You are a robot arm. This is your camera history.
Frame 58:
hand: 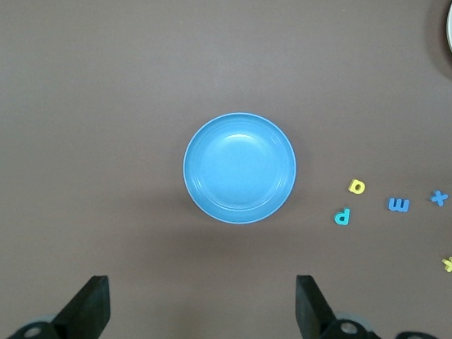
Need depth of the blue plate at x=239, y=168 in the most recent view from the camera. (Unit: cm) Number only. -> 57.4
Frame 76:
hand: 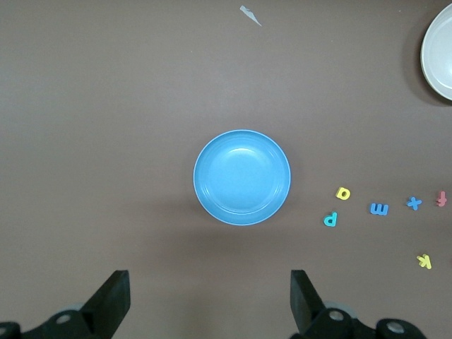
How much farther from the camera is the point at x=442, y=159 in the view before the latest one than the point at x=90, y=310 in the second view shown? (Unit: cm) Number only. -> 46.4
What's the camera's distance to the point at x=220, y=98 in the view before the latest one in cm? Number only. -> 56.3
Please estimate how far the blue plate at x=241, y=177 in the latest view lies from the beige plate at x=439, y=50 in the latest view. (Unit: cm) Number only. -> 46.2
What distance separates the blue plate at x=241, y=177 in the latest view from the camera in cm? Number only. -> 57.3
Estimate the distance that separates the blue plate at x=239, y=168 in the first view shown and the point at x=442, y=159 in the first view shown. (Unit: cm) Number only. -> 37.1
